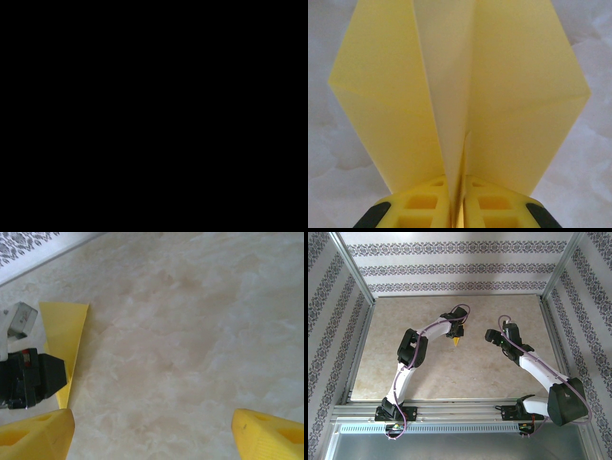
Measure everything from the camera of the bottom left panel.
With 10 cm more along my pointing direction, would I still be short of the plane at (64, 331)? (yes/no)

yes

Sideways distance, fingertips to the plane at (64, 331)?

15.6 cm to the left

